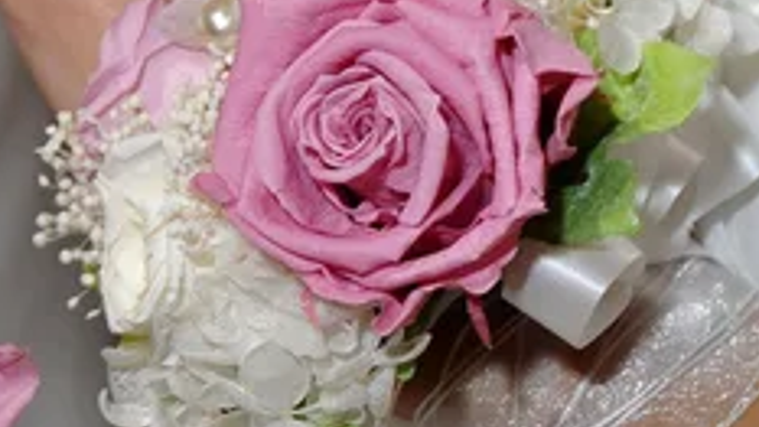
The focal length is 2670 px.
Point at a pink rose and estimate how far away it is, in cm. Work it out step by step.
Location: (392, 132)
Edges: (203, 190), (591, 66)
Size in the image = √((591 − 203)² + (190 − 66)²) = 407 px
Actual size ≈ 6.2 cm
Distance from the camera = focal length × actual size / size in the image = 2670 × 6.2 / 407 = 40.7 cm
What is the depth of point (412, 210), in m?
0.402
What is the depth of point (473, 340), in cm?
47.0
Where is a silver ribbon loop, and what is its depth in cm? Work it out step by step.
Location: (662, 213)
Edges: (539, 321), (747, 125)
Size in the image = √((747 − 539)² + (321 − 125)²) = 286 px
Actual size ≈ 4.7 cm
Distance from the camera = focal length × actual size / size in the image = 2670 × 4.7 / 286 = 43.9 cm
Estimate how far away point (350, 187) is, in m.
0.412
